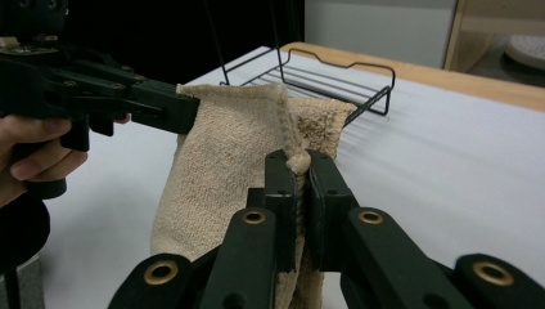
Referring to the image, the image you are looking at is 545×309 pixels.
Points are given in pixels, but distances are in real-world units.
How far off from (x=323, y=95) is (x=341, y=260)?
14.92 inches

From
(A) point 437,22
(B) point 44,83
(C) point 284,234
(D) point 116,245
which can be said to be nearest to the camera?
(C) point 284,234

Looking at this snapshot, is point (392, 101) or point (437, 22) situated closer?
point (392, 101)

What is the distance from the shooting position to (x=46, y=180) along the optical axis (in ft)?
0.658

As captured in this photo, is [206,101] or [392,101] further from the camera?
[392,101]

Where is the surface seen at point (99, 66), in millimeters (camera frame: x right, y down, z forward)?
(-114, -58, 183)

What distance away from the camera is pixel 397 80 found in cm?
42.8

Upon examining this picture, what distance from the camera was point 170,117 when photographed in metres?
0.166

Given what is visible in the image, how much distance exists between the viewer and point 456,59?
1.351 metres

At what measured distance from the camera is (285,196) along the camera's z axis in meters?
0.076

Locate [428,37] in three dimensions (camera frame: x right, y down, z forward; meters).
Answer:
(0.741, -0.549, 1.312)

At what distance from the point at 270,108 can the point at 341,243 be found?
0.216 ft

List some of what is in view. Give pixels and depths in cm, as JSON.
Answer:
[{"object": "rack", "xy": [334, 80], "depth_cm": 46.6}]

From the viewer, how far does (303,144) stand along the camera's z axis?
114 millimetres

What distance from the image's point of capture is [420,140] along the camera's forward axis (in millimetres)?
318

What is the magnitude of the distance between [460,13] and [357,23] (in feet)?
1.625

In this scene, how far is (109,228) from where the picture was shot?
0.300 meters

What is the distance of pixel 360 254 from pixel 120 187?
360mm
